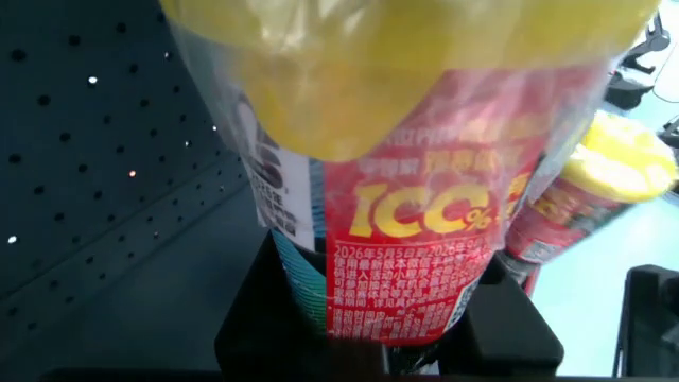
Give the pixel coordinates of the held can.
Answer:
(413, 244)

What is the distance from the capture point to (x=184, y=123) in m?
0.262

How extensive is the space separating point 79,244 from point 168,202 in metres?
0.069

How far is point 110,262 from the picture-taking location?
0.267 m

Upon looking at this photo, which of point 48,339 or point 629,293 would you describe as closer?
point 48,339

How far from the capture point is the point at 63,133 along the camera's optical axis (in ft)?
0.639

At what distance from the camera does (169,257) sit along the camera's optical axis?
299 millimetres

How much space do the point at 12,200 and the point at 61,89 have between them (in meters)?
0.068

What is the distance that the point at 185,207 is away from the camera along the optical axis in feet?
1.011

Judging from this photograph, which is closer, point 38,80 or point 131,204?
point 38,80

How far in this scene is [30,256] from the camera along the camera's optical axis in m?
0.213

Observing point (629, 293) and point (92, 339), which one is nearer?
point (92, 339)

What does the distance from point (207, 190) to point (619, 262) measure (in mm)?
471

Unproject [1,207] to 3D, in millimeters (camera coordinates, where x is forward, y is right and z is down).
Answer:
(186, -184, 7)

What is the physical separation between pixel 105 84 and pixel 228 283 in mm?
173

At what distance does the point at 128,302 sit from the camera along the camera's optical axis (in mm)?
267

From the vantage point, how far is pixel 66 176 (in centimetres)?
20.7

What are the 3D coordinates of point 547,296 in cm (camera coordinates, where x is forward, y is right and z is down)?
(34.6, 20.8, 10.2)
